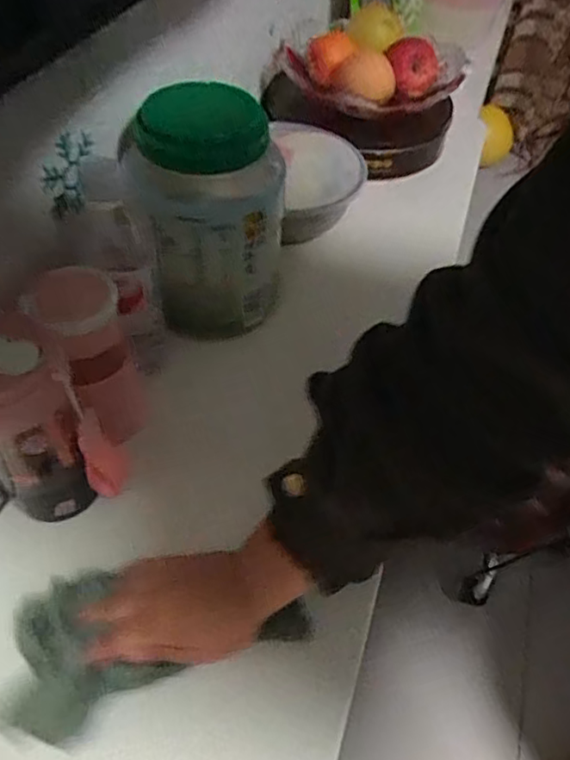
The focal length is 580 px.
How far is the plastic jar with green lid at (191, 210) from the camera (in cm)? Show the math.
Edge pixels: (178, 83), (249, 332)
Real size ≈ 26.5 cm
Size in the image = √((249 − 178)² + (332 − 83)²) = 259 px
Distance = focal length × real size / size in the image = 580 × 26.5 / 259 = 59.3 cm
